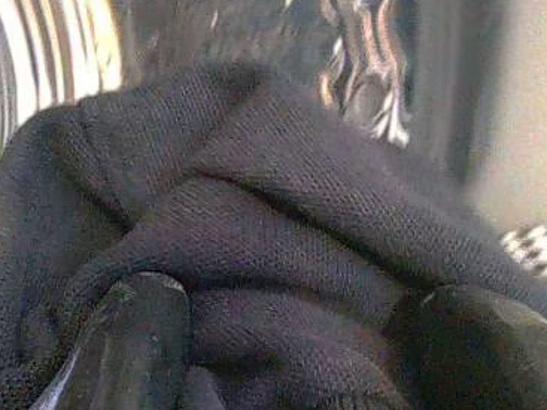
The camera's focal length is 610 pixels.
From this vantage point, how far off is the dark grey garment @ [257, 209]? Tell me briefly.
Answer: Estimated at 9.7cm.
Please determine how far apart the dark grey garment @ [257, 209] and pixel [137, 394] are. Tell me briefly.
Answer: Just about 4.0cm.
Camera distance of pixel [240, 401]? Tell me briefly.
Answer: Depth: 8.5cm.
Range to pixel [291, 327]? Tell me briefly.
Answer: Looks like 9.0cm.
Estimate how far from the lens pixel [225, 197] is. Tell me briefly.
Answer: Roughly 9.8cm.
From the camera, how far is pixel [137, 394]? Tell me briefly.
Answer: Pixel [137, 394] sits about 6.5cm away.
